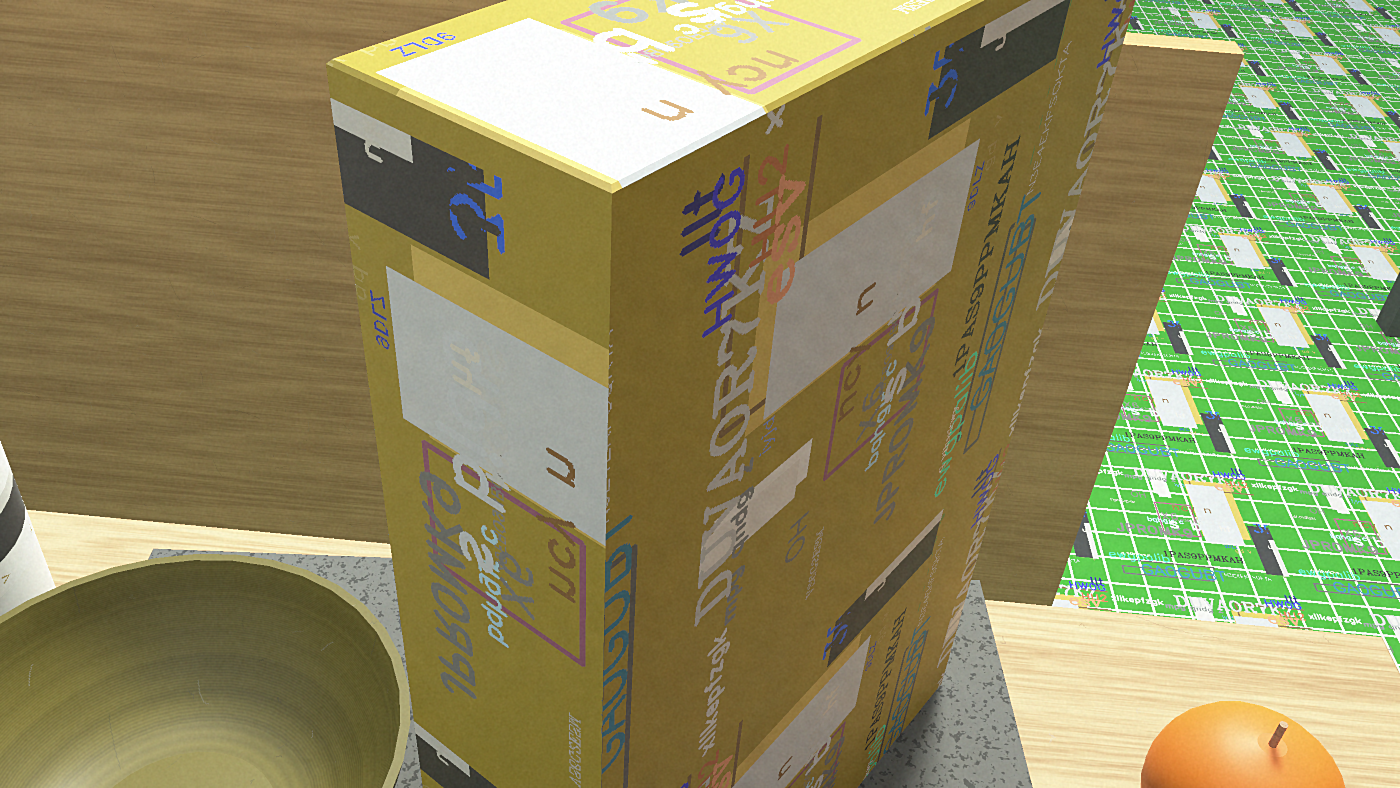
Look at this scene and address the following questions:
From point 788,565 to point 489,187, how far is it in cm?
12.9

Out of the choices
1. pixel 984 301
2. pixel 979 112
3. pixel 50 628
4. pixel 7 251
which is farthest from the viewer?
pixel 7 251

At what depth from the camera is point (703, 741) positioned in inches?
10.91

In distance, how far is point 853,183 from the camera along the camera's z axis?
0.217 metres

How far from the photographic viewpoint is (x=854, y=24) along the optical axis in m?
0.212

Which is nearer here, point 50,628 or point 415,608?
point 415,608

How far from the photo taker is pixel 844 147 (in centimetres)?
20.8

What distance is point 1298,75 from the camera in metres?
3.165

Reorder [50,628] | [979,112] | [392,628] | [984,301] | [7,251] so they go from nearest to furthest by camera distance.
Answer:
[979,112], [984,301], [50,628], [392,628], [7,251]

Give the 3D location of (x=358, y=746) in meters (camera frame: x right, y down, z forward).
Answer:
(-0.112, 0.116, 0.398)

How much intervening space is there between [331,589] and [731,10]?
271mm

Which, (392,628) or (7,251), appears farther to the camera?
(7,251)

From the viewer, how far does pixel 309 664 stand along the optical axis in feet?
1.374

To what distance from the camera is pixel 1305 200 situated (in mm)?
2601

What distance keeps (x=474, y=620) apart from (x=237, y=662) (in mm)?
222

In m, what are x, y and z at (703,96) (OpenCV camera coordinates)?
(0.001, -0.045, 0.184)

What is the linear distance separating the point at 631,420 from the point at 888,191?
2.96 inches

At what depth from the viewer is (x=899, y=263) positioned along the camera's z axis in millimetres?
250

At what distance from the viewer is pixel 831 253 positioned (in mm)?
222

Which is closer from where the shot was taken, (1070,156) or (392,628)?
(1070,156)

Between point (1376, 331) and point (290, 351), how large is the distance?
201.6cm

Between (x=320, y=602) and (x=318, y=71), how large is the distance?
0.457 m

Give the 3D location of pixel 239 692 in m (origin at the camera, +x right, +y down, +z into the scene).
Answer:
(-0.161, 0.104, 0.423)
